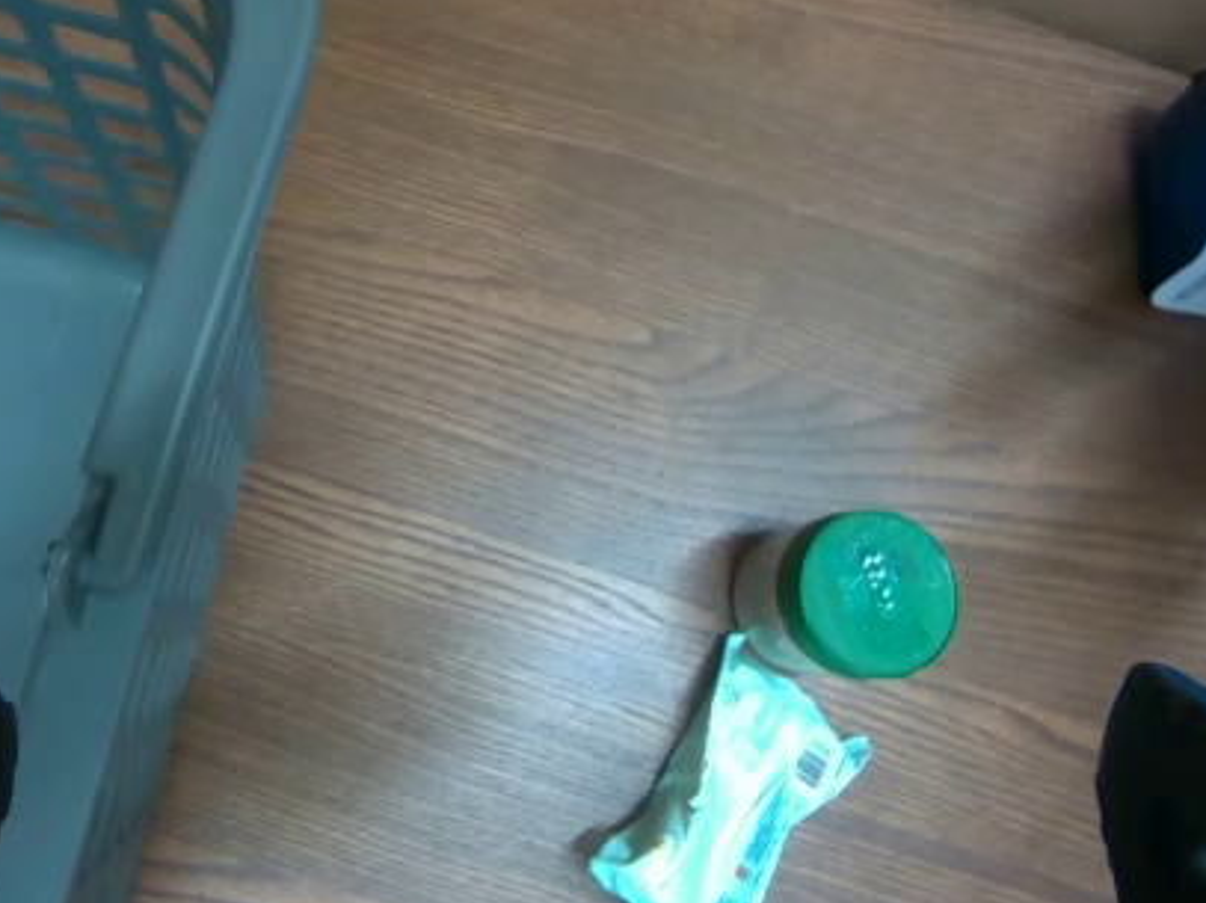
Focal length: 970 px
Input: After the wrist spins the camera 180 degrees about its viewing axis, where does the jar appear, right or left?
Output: left
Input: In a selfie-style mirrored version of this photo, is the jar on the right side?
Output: no
